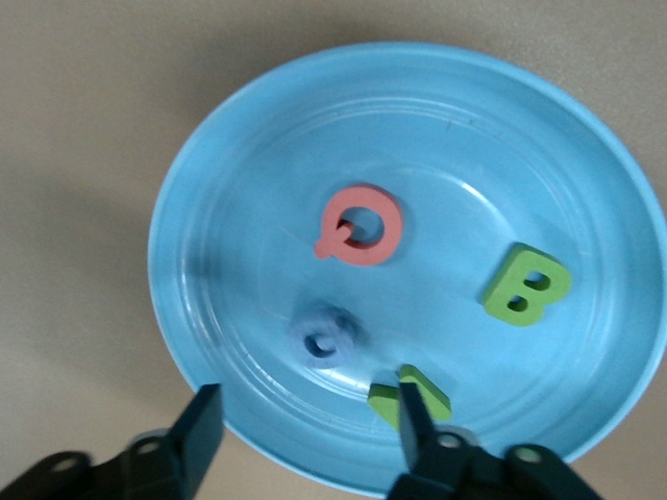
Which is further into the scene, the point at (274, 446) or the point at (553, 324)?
The point at (274, 446)

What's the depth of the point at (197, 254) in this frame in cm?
17 cm

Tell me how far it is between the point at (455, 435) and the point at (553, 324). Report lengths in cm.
8 cm

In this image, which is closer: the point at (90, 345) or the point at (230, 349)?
The point at (230, 349)

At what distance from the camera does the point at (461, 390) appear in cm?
18 cm

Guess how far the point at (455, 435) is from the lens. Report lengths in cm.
11 cm

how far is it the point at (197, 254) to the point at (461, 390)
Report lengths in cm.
13 cm

